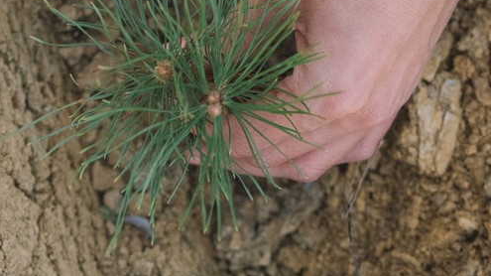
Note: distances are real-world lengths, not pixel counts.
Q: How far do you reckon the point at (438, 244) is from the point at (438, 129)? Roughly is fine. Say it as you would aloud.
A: six centimetres
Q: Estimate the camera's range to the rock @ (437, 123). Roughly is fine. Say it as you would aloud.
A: fifty-one centimetres
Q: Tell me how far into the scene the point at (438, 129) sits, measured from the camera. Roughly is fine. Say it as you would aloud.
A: fifty-one centimetres
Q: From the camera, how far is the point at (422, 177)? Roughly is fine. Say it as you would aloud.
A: fifty-one centimetres
